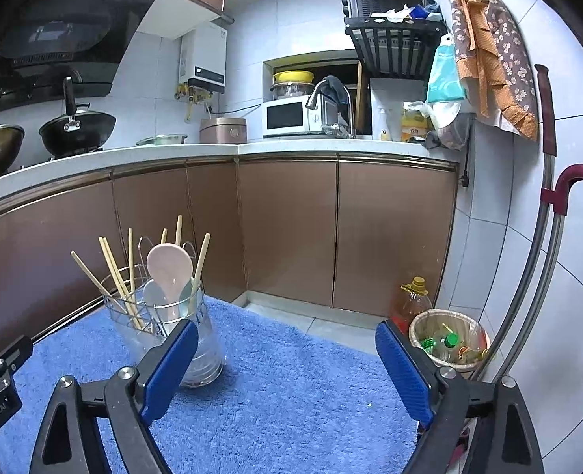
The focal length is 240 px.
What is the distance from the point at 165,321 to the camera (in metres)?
0.221

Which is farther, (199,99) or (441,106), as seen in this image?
(199,99)

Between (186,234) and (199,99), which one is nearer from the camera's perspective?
(186,234)

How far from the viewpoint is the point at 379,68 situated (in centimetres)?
102.4

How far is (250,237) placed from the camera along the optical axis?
3.691ft

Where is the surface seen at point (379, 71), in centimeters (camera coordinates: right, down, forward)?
(48.9, -94.3, 106.4)

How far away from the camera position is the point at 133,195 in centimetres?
58.5

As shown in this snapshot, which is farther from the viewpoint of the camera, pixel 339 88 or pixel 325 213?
pixel 339 88

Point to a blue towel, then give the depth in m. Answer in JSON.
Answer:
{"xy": [275, 408], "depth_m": 0.226}

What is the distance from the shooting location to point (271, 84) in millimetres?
1481

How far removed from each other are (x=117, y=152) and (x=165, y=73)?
1018 mm

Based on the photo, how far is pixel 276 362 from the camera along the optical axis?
298mm

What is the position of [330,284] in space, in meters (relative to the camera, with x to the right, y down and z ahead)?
(0.168, 0.206, 1.027)

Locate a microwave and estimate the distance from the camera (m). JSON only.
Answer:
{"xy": [287, 118], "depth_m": 1.407}

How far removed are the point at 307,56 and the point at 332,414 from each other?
1783mm

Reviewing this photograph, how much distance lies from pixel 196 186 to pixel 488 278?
1.058 metres

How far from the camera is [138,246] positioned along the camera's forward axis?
0.618m

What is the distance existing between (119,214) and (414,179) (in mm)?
948

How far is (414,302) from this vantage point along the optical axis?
2.438ft

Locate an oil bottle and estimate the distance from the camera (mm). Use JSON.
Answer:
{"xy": [413, 301], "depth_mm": 743}

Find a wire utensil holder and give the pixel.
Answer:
[196,349]
